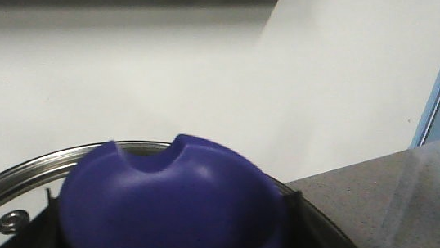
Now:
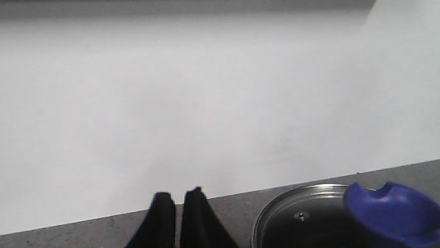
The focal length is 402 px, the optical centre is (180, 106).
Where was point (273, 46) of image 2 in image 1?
[162, 63]
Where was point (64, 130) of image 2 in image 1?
out of view
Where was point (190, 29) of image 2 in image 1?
[57, 44]
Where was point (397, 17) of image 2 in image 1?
[293, 31]
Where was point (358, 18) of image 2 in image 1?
[254, 32]
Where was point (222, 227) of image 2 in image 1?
on the gripper
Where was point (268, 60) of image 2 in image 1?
[158, 78]
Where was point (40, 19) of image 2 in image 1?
out of view
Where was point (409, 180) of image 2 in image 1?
[309, 195]
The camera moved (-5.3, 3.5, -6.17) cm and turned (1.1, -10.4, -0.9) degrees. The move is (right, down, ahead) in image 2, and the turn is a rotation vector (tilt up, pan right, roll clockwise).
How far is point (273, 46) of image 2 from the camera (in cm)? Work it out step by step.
In image 1: (162, 63)
Lens distortion: small
With the camera's turn undone = (162, 63) rotated by (-1.1, 10.4, 0.9) degrees = (236, 71)
Disparity in x = 236 − 273 = -37 px
Pixels from centre = 236 − 180 = 56 px
Depth = (focal length × move right − pixels from centre × move ahead) ÷ disparity = (402 × (-5.3) − 56 × (-6.17)) ÷ (-37) = (-2130.6 − (-345.52)) ÷ (-37) = -1785.08 ÷ (-37) = 48.2 cm
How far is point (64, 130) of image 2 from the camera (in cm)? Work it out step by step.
In image 1: out of view, so can't triangulate
Depth ≈ 44.5 cm
